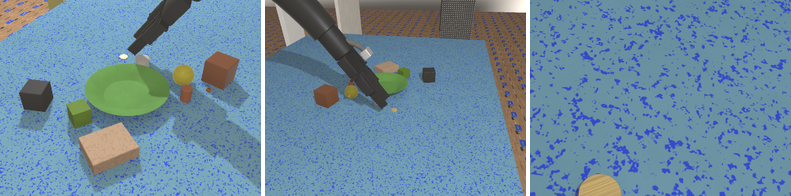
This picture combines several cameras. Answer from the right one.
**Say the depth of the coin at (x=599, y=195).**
approx. 6.4 in

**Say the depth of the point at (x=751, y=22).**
approx. 9.8 in

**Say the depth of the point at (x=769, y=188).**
approx. 7.2 in

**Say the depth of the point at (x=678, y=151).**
approx. 7.3 in

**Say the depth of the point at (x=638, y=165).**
approx. 7.0 in

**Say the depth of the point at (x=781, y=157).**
approx. 7.7 in

